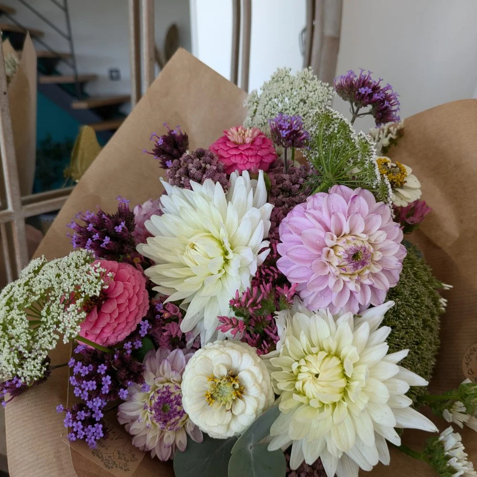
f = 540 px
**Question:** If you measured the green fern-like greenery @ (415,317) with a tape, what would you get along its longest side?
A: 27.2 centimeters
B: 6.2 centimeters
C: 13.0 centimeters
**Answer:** C

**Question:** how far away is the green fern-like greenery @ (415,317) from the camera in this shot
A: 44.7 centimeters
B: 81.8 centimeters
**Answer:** A

